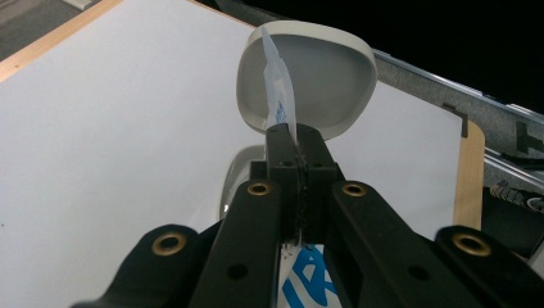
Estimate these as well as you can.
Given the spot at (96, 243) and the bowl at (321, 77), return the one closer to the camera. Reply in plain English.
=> It looks like the bowl at (321, 77) is nearer.
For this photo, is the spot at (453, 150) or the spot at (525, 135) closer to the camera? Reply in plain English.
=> The nearer one is the spot at (453, 150).
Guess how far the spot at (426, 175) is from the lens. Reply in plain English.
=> That's 322 mm.
